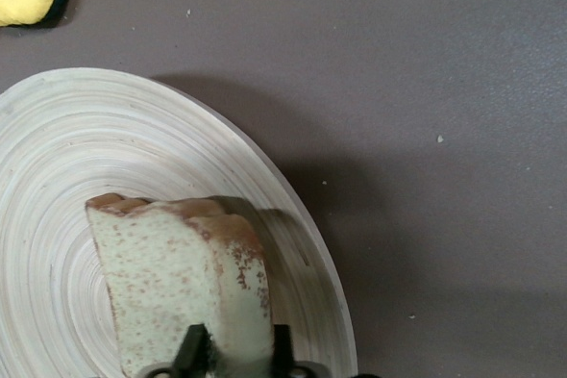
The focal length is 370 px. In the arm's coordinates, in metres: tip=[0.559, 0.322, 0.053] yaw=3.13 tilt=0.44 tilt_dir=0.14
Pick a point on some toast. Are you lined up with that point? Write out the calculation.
Toast: at (184, 277)
Spot straight below the gripper: (237, 345)
Error right in the image ≈ -0.019 m
Error up in the image ≈ 0.033 m
Image right, in the arm's axes = (cos(yaw), sin(yaw)) = (cos(3.13), sin(3.13)) = (-1.000, 0.012)
Image up, in the arm's axes = (-sin(yaw), cos(yaw)) = (-0.012, -1.000)
Move = error right · image right + error up · image up = -0.019 · (-1.000, 0.012) + 0.033 · (-0.012, -1.000) = (0.019, -0.033) m
Goal = tip + move = (0.559, 0.322) + (0.019, -0.033) = (0.578, 0.289) m
Distance to move = √(0.019² + (-0.033)²) = 0.038 m
Lined up (within 0.02 m)? 0.038 ≥ 0.02, so no
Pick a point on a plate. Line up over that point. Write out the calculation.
Plate: at (28, 266)
Spot straight below the gripper: (237, 345)
Error right in the image ≈ -0.185 m
Error up in the image ≈ 0.003 m
Image right, in the arm's axes = (cos(yaw), sin(yaw)) = (cos(3.13), sin(3.13)) = (-1.000, 0.012)
Image up, in the arm's axes = (-sin(yaw), cos(yaw)) = (-0.012, -1.000)
Move = error right · image right + error up · image up = -0.185 · (-1.000, 0.012) + 0.003 · (-0.012, -1.000) = (0.185, -0.005) m
Goal = tip + move = (0.559, 0.322) + (0.185, -0.005) = (0.744, 0.317) m
Distance to move = √(0.185² + (-0.005)²) = 0.185 m
Already lined up (within 0.02 m)? 0.185 ≥ 0.02, so no
